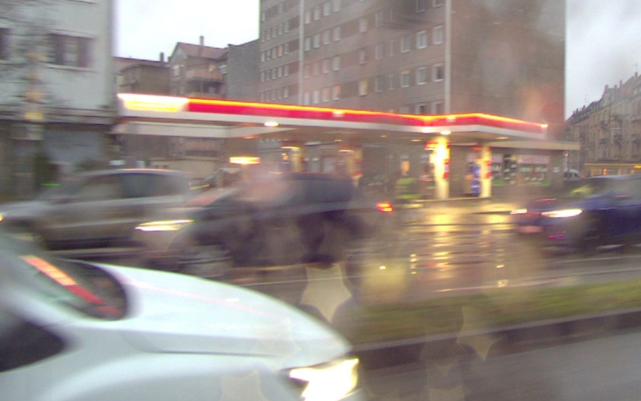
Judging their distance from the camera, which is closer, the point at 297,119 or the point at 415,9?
the point at 415,9

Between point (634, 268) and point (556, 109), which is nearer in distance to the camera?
point (634, 268)

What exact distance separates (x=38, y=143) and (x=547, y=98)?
1588 inches

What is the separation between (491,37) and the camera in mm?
48778

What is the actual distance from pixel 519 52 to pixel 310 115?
26434 millimetres

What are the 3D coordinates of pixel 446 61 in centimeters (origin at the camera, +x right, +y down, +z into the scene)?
(941, -999, 4698)

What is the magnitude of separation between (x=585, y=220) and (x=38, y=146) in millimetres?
20145

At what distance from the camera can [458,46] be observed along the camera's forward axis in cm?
4730

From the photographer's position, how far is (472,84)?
158ft

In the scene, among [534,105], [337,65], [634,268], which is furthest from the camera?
[337,65]

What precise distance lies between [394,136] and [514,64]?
48.0 meters

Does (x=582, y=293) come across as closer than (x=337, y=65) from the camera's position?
Yes

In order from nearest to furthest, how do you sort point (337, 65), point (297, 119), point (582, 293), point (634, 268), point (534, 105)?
point (582, 293), point (634, 268), point (297, 119), point (534, 105), point (337, 65)

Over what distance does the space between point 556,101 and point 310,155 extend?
25.4 meters

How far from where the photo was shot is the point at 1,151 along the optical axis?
26578 millimetres

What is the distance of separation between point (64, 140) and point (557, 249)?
845 inches

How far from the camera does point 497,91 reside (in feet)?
162

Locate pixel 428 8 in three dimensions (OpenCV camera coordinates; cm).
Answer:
(94, -160, 543)

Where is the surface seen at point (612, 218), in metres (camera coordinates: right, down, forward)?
(5.91, 0.35, 12.55)

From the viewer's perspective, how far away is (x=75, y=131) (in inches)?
1088

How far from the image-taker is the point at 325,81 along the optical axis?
63.8 metres

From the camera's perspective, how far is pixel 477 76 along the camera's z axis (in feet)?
159

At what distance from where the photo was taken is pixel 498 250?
12998 millimetres
